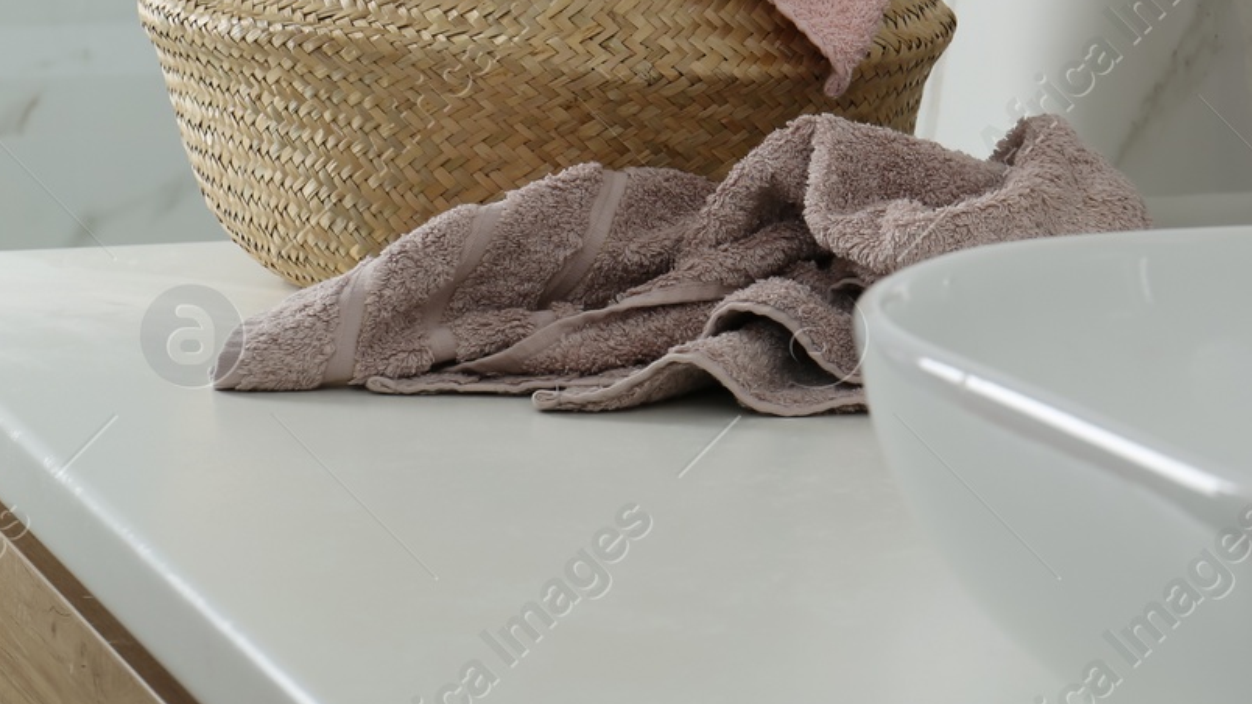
Range to the wicker laundry basket at pixel 475,13?
Answer:
1.48 metres
Measure the straight-line distance from the mauve towel on countertop at pixel 675,271 to the wicker laundry basket at pixel 475,13.
Answer:
0.15 metres
Find the distance between the mauve towel on countertop at pixel 675,271 and the camera.
Answer:
1.44 metres
